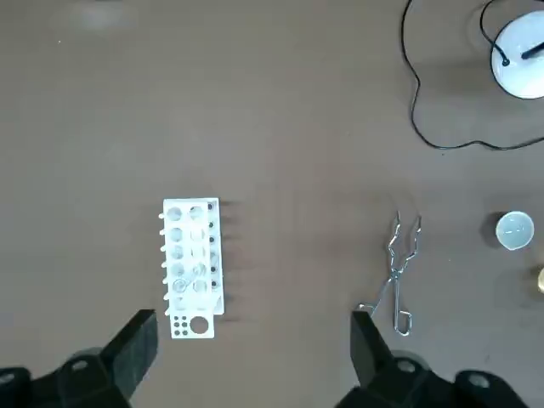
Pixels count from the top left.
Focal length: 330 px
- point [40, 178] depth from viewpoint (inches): 24
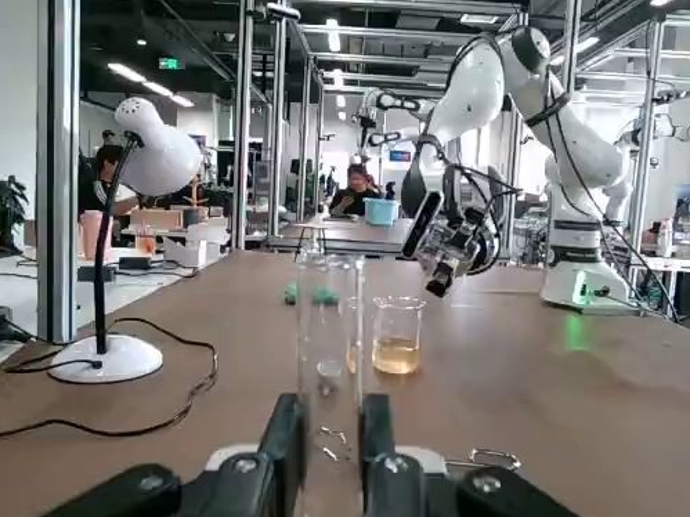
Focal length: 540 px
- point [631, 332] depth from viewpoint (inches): 42
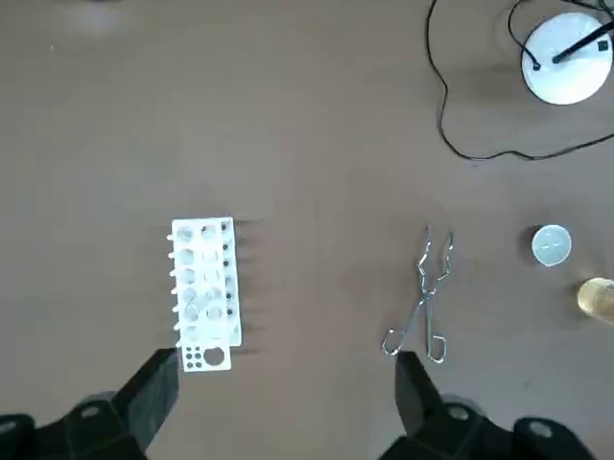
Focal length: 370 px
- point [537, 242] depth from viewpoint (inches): 24
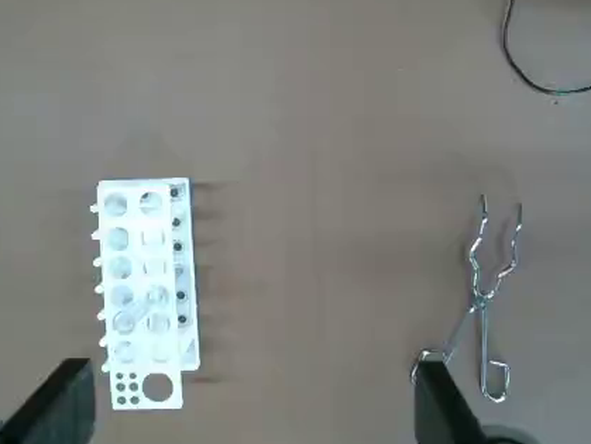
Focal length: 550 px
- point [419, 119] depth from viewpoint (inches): 23
